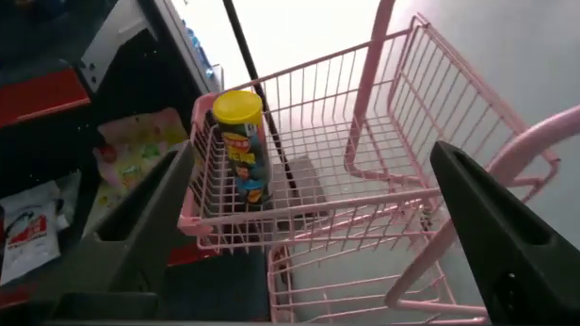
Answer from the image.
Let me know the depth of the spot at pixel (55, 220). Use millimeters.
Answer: 724
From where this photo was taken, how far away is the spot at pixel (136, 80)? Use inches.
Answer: 27
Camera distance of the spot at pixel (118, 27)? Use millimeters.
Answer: 448
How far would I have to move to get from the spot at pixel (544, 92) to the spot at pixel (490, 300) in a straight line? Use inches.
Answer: 77
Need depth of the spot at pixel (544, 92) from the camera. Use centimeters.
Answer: 156
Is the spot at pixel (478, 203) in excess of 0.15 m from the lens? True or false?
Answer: False
